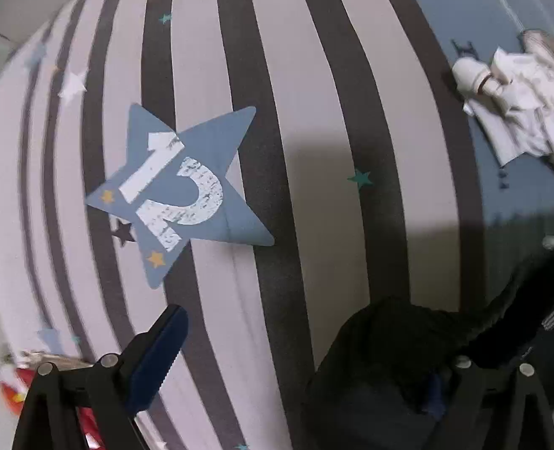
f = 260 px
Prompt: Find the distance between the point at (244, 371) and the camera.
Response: 24 centimetres

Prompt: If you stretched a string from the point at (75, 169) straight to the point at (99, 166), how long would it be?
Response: 5 centimetres

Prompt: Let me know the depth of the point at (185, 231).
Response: 24 centimetres

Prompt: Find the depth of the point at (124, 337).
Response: 26 centimetres

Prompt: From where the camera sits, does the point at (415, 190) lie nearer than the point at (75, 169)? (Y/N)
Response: Y

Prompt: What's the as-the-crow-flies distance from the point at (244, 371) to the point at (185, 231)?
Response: 16 centimetres

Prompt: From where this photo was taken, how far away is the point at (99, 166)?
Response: 25 centimetres

